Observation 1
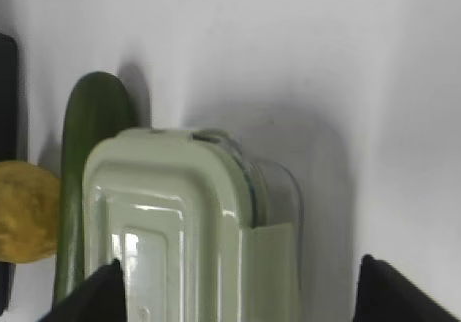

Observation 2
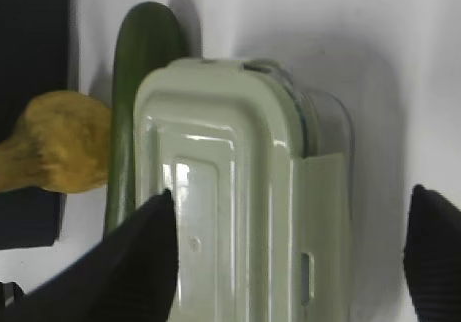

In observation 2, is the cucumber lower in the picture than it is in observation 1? No
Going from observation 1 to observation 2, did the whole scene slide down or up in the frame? Up
